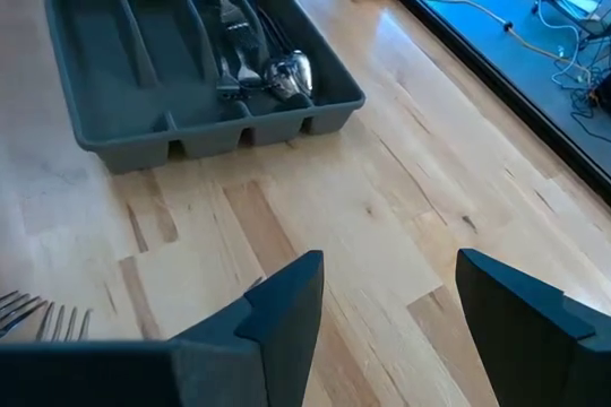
From the wrist camera view, is the fork at (18, 305) on the gripper's left side? True or false?
Answer:
true
From the wrist camera view, is the tray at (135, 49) on the gripper's left side? True or false?
Answer:
true
In the gripper frame, what's the up/down move from the current aim to the fork at (18, 305) in m? Reply in plain English.
Answer:
I'd say 0.081 m down.
find the forward offset of the tray from the fingertips along the approach axis
Give it in m. Reply in plain English.
Answer:
Around 0.306 m forward.
what is distance of the fork at (18, 305) to the camera
Give it in m. Reply in plain English.
Answer:
Around 0.223 m.
